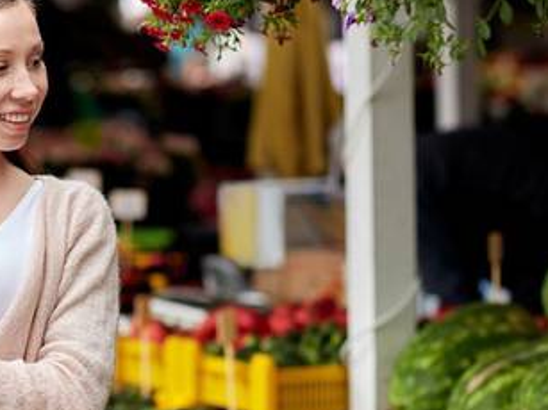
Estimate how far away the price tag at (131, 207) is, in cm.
613.5
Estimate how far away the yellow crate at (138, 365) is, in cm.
484.8
